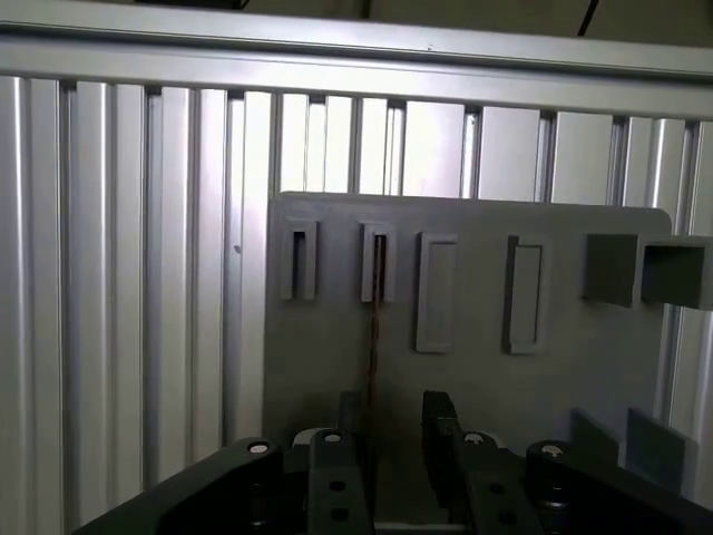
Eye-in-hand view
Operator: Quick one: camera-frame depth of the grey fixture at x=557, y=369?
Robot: Approximately 227 millimeters.
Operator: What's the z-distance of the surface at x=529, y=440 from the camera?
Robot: Approximately 230 millimeters.
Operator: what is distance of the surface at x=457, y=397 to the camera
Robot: Approximately 225 millimeters.
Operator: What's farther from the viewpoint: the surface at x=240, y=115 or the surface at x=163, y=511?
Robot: The surface at x=240, y=115.
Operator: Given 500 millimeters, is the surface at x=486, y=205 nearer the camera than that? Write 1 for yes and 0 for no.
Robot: 1
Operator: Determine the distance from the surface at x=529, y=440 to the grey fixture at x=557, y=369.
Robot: Approximately 40 millimeters.
